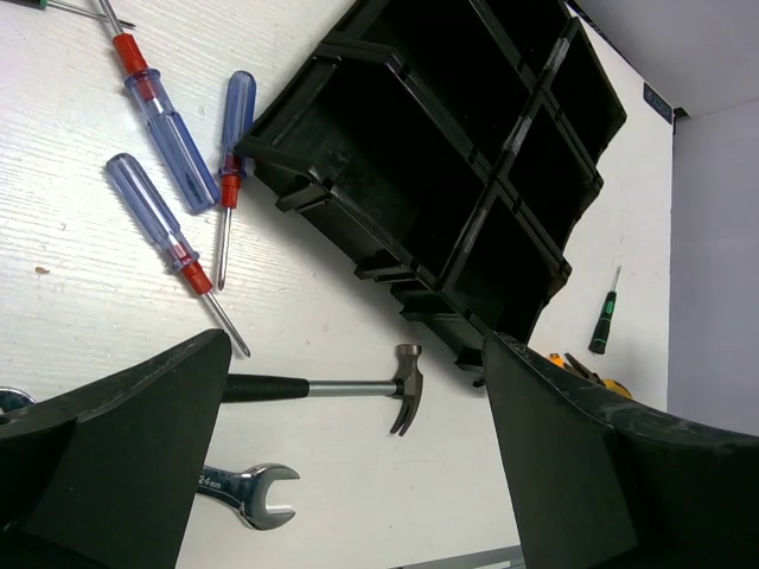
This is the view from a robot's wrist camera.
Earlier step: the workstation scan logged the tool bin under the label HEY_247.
[request] Would a 7 centimeters advance of the TCP along its approach vector fall short of the screwdrivers at (x=167, y=231)? Yes or no?
[reply] Yes
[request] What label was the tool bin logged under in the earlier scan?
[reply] The tool bin was logged under the label HEY_247.
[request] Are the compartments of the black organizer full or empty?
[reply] They look empty
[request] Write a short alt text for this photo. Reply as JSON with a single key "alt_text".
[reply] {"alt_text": "Gripper view of a white table with screwdrivers, a hammer, a wrench and a black compartment organizer"}
[request] lateral delta fingertips to the screwdrivers at (x=167, y=231)
Measure in cm.
[reply] left 13.0
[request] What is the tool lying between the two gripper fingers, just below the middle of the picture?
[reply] A claw hammer
